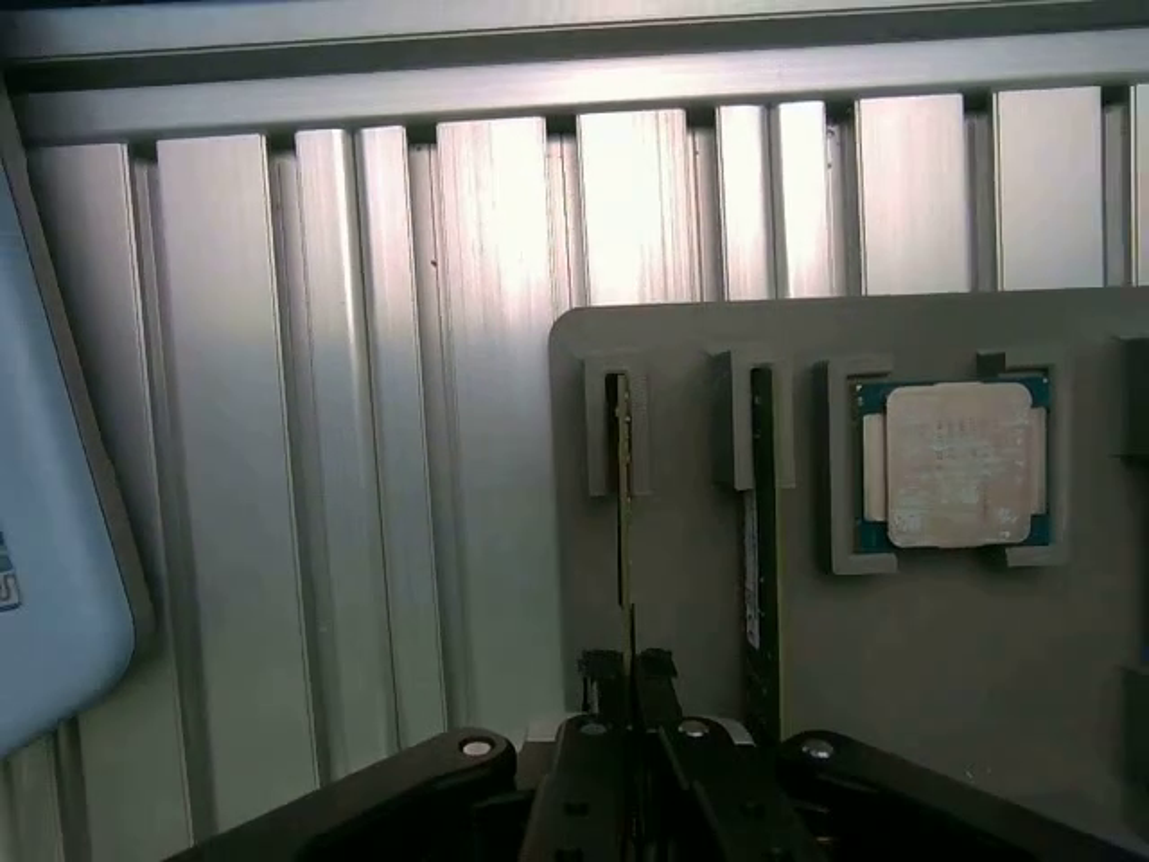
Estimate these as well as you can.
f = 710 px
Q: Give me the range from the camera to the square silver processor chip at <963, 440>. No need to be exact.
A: ~19 cm
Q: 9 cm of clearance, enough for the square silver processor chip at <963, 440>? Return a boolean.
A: true
